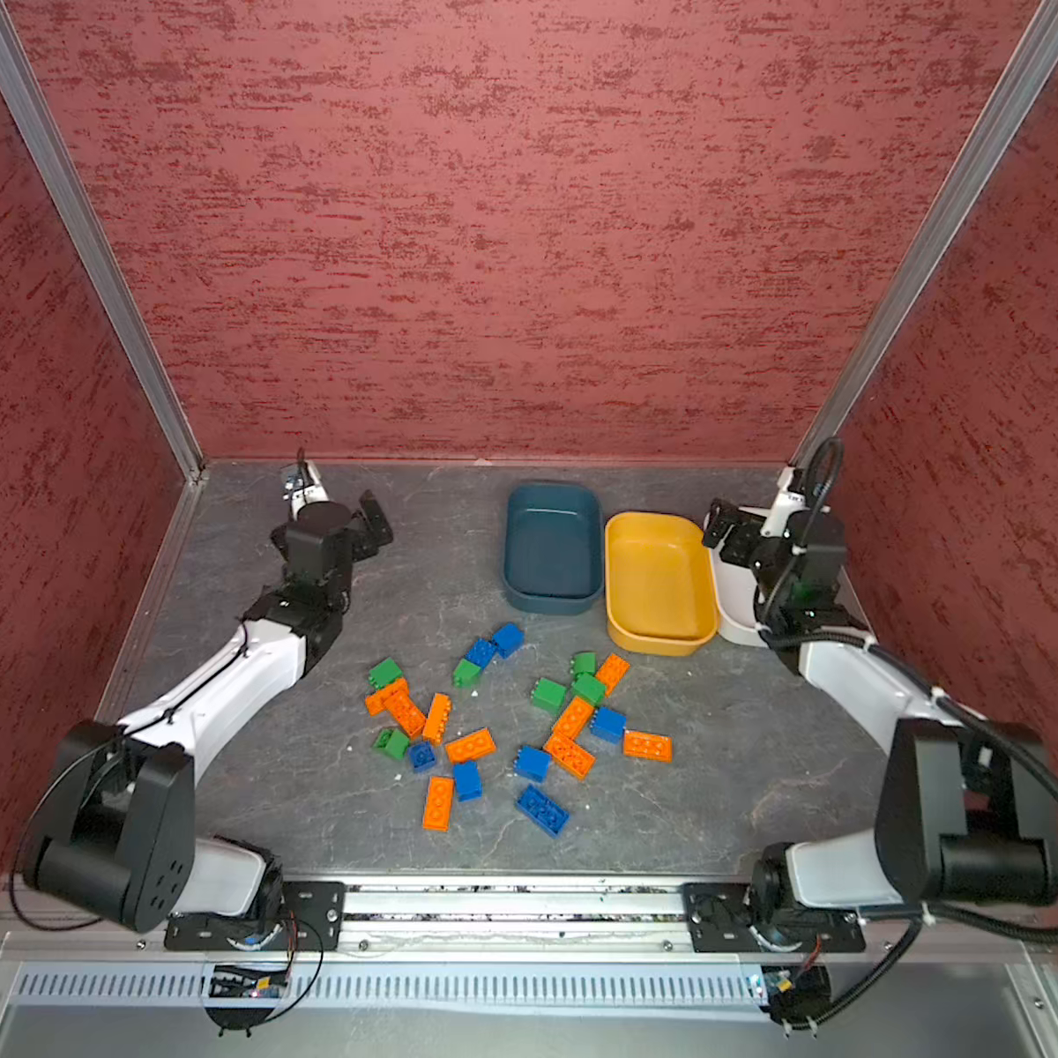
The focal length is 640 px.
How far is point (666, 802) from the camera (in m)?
0.85
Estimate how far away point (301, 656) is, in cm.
61.5
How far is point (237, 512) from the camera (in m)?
1.17
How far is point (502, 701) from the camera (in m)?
0.94
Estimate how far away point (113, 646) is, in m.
1.03
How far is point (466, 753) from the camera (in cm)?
88.1
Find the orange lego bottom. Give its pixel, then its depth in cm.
(438, 797), 84.3 cm
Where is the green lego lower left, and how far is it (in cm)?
(393, 740), 87.0 cm
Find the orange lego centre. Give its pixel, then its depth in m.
(462, 751), 0.883 m
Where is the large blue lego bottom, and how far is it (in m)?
(532, 801), 0.846 m
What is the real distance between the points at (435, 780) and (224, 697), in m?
0.43
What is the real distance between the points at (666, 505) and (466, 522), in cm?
37.2
